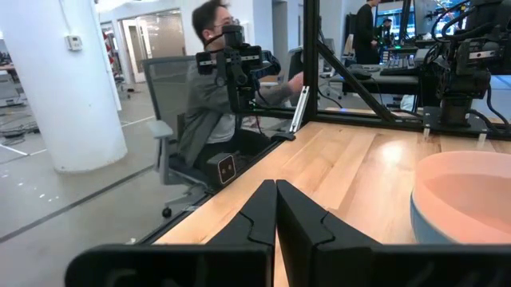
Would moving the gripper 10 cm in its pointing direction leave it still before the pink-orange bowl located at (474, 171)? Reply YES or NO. YES
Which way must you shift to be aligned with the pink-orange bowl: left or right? Right
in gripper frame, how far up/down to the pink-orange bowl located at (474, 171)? Down by 8.4 cm
